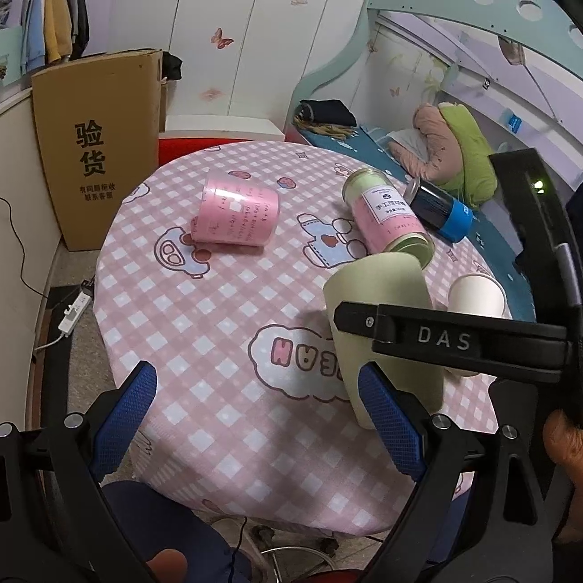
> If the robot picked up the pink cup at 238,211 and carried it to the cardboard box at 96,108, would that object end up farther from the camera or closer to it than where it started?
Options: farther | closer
farther
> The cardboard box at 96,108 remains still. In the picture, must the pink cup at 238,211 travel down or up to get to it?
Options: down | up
up
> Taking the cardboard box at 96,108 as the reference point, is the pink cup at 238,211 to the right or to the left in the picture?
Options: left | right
right
